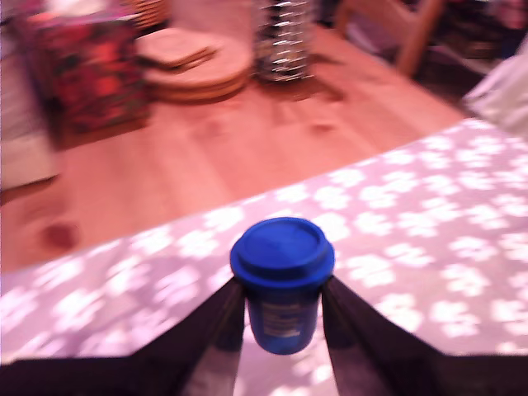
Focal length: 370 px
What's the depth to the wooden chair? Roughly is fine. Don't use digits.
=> Seventy-four centimetres
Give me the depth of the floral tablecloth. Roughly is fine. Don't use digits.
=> Thirty-five centimetres
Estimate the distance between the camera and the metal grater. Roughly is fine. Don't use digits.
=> Fifty-one centimetres
